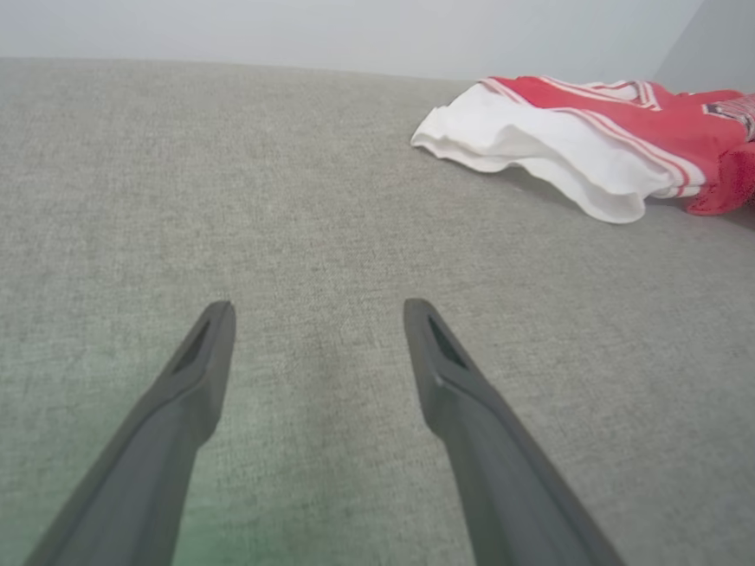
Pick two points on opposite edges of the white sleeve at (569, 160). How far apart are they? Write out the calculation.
Actual size ≈ 12.3 cm
Endpoints: (435, 108), (652, 192)
Size in pixels = √((652 − 435)² + (192 − 108)²) = 233 px
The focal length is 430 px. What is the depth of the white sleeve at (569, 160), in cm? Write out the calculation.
Depth = focal length × actual size ÷ size in pixels = 430 × 12.3 ÷ 233 = 22.7 cm
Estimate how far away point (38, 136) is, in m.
0.21
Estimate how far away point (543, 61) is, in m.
0.58
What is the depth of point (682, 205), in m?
0.24
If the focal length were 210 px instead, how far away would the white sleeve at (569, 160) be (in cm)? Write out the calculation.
Depth = focal length × actual size ÷ size in pixels = 210 × 12.3 ÷ 233 = 11.1 cm
